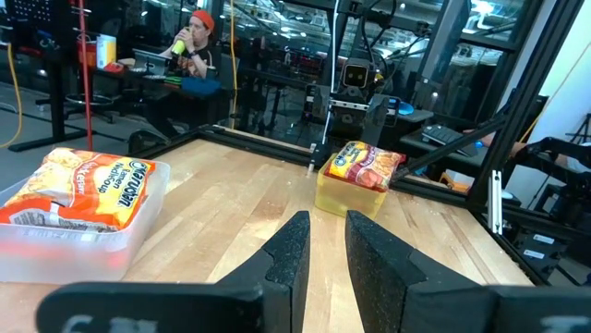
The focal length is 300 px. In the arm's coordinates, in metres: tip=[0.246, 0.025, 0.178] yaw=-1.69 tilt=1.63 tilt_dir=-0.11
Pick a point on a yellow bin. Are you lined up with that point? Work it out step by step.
Yellow bin: pixel (349, 197)
Going straight down, the gripper lands: below the picture
Error right in the picture ≈ 0.116 m
Error up in the picture ≈ 0.403 m
Picture right, in the arm's axes = (cos(yaw), sin(yaw)) = (cos(-1.69), sin(-1.69)) = (-0.119, -0.993)
Picture up, in the arm's axes = (-sin(yaw), cos(yaw)) = (0.993, -0.119)
Move = error right × picture right + error up × picture up = 0.116 × (-0.119, -0.993) + 0.403 × (0.993, -0.119) = (0.386, -0.163) m
Target = tip + move = (0.246, 0.025) + (0.386, -0.163) = (0.632, -0.138) m
Length of the move = √(0.386² + (-0.163)²) = 0.419 m
Lined up (within 0.02 m)? 0.419 ≥ 0.02, so no
